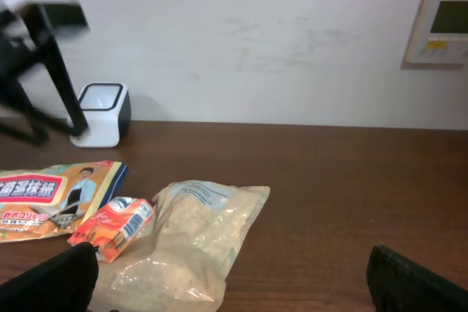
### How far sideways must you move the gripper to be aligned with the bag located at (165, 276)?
Left by 0.057 meters.

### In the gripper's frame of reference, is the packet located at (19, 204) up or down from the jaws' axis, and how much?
Down by 0.118 meters.

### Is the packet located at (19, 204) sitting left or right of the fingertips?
Left.

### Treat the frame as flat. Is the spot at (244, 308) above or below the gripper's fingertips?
Below.

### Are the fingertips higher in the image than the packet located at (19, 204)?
No.

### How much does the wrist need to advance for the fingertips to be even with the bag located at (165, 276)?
0.104 meters.

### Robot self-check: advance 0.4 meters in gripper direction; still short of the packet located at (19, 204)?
No.

